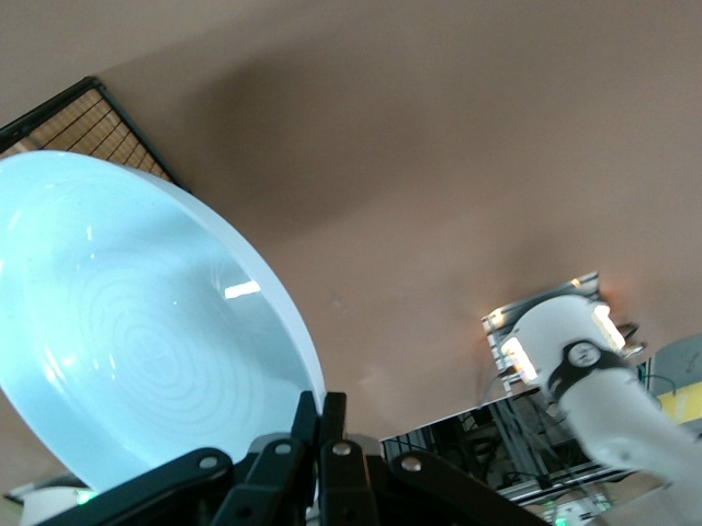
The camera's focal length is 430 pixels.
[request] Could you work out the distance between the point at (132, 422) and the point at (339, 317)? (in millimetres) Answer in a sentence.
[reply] The segment joining the point at (132, 422) and the point at (339, 317) has a length of 468mm.
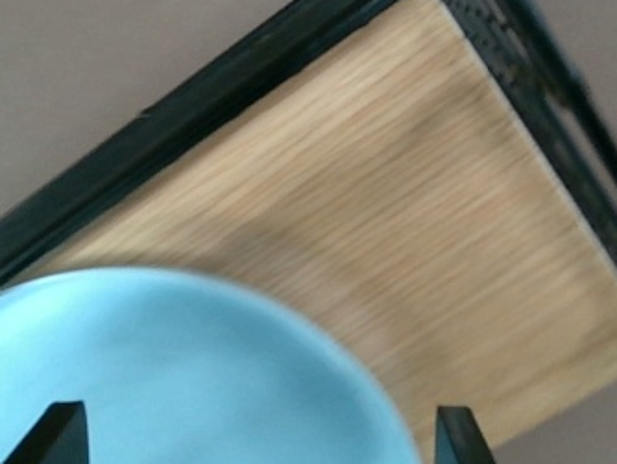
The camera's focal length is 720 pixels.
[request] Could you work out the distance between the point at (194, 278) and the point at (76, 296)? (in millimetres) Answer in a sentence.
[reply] The segment joining the point at (194, 278) and the point at (76, 296) has a length of 39mm.
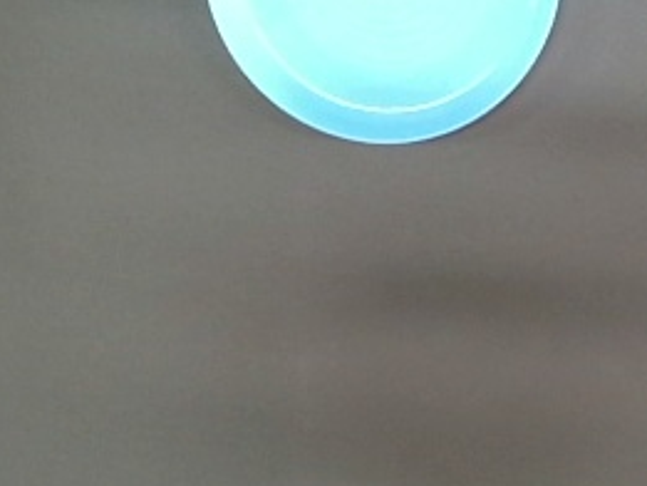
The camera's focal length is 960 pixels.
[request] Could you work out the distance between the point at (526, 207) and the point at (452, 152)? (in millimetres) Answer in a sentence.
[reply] The segment joining the point at (526, 207) and the point at (452, 152) has a length of 53mm.
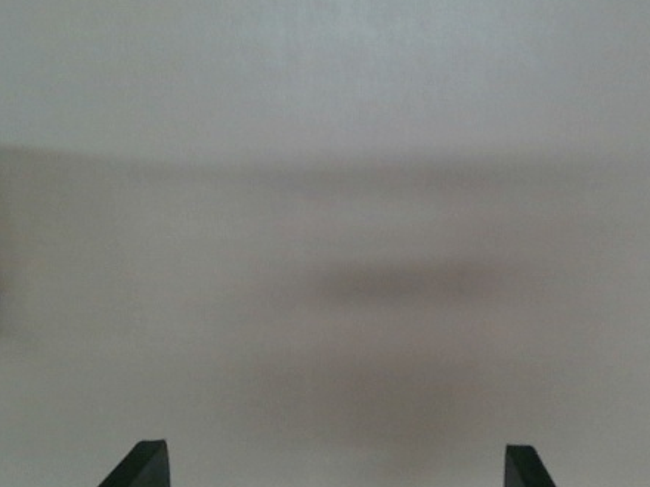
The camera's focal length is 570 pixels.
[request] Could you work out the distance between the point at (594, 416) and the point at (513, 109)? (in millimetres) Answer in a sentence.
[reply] The segment joining the point at (594, 416) and the point at (513, 109) has a length of 319mm.
